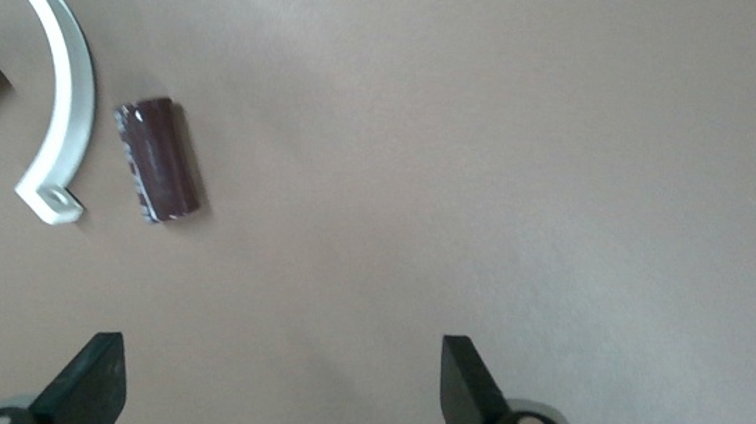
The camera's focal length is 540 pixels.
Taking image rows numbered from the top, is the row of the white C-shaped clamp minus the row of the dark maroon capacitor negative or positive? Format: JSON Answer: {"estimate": "negative"}
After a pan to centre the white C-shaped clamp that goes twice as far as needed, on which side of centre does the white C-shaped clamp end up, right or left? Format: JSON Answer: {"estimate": "right"}
